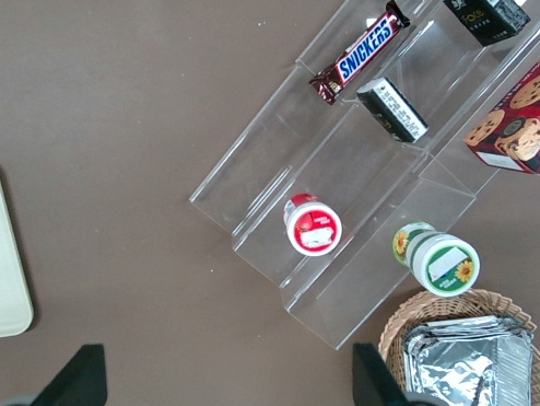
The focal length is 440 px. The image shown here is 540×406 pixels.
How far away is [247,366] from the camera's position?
0.659m

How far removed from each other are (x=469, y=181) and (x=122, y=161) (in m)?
0.440

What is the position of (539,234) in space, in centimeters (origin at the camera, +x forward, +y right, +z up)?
(64.7, 39.2, -4.6)

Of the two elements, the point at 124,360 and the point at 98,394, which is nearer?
the point at 98,394

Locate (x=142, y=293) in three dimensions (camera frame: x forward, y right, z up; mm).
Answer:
(630, -186, -132)

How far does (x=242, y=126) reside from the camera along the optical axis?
59.2 cm

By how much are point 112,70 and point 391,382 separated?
1.833 ft

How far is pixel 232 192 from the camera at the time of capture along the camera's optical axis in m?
0.608

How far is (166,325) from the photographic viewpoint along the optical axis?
640 millimetres

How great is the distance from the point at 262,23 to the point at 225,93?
0.102 meters

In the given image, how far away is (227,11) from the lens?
561mm

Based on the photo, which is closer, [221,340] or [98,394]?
[98,394]

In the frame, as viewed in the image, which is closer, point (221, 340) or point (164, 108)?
point (164, 108)

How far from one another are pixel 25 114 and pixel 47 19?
4.98 inches

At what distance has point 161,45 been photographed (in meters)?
0.564

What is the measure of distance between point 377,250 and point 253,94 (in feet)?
0.857

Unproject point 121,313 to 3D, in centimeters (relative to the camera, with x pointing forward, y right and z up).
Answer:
(63.3, -21.7, -16.2)

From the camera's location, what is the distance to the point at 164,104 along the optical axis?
580 millimetres

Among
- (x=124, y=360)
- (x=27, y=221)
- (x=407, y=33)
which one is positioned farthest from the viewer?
(x=124, y=360)

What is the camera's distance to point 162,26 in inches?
22.04

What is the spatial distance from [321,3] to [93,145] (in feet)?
1.175

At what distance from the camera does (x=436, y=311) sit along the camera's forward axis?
64.7 centimetres

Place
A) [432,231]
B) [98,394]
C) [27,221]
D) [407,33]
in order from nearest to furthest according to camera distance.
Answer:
[98,394] → [432,231] → [407,33] → [27,221]
